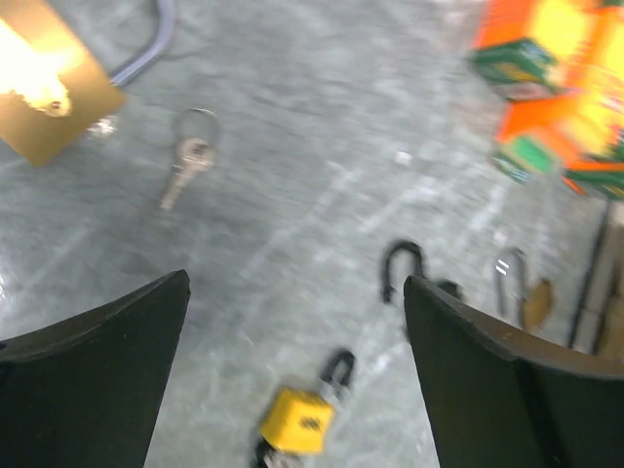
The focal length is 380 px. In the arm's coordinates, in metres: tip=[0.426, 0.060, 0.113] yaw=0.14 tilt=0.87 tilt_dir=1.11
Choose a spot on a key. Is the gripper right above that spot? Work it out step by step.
Key: at (196, 153)
Where the gripper would land: (211, 237)
Error right in the image ≈ -0.007 m
Error up in the image ≈ 0.049 m
Image right, in the arm's axes = (cos(yaw), sin(yaw)) = (cos(0.14), sin(0.14)) = (0.990, 0.140)
Image up, in the arm's axes = (-sin(yaw), cos(yaw)) = (-0.140, 0.990)
Move = error right × image right + error up × image up = -0.007 × (0.990, 0.140) + 0.049 × (-0.140, 0.990) = (-0.014, 0.048) m
Goal = tip + move = (0.426, 0.060) + (-0.014, 0.048) = (0.412, 0.108) m
Length of the move = √((-0.014)² + 0.048²) = 0.050 m
Lined up (within 0.02 m)? 0.050 ≥ 0.02, so no
